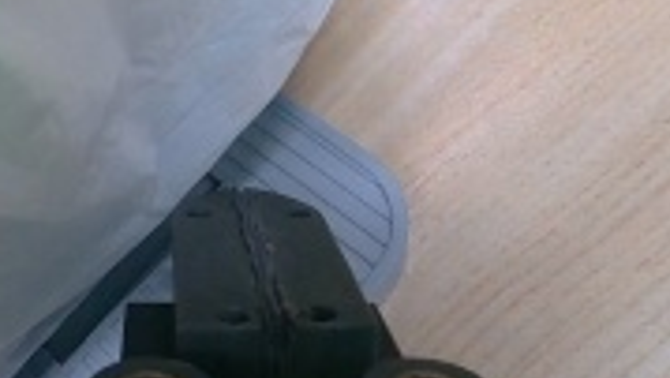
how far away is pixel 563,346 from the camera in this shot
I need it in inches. 4.6in
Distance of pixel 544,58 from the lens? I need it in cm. 13.7cm
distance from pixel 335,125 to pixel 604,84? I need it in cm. 4.1cm
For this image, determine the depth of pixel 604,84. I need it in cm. 13.3cm
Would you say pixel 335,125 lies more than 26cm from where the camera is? no
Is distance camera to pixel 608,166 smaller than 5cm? no
